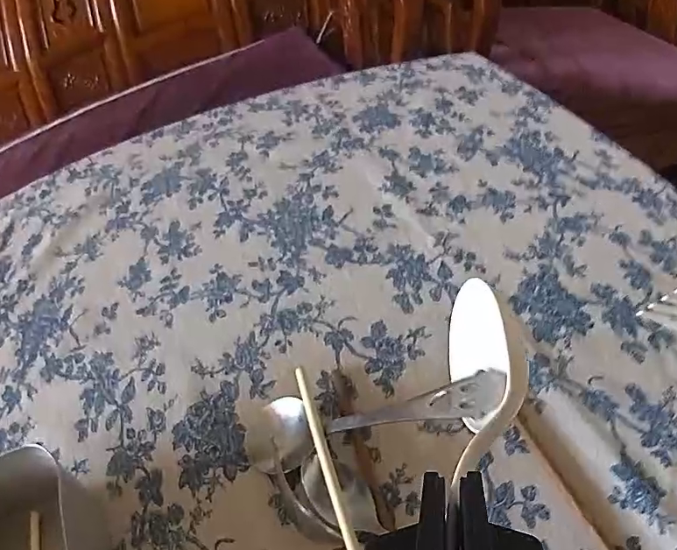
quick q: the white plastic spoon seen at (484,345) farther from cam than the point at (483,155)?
no
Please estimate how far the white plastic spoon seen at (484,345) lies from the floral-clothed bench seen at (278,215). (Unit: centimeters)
30.2 cm
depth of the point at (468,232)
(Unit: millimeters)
405 mm
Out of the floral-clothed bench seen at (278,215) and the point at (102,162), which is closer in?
the floral-clothed bench seen at (278,215)
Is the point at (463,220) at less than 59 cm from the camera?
yes
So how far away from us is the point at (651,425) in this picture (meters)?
0.260 m
